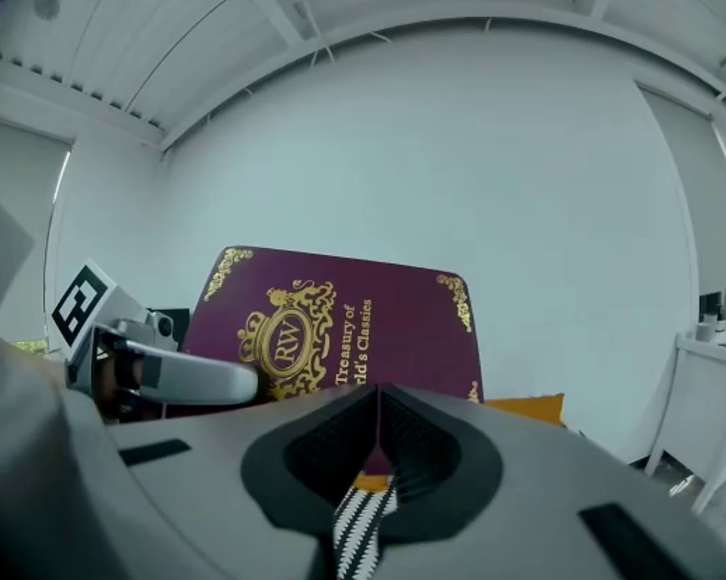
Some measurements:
Operator: If you stretched a string from the spot at pixel (480, 153) straight to the spot at pixel (550, 271), how long would it be?
Robot: In the real scene, the spot at pixel (480, 153) and the spot at pixel (550, 271) are separated by 57.4 centimetres, point to point.
Operator: Camera distance of the spot at pixel (480, 153)?
Robot: The distance from the camera to the spot at pixel (480, 153) is 72.7 centimetres.
Operator: What distance separates the spot at pixel (227, 164) from the spot at pixel (265, 182)?
Robot: The Euclidean distance from the spot at pixel (227, 164) to the spot at pixel (265, 182) measures 52.0 centimetres.
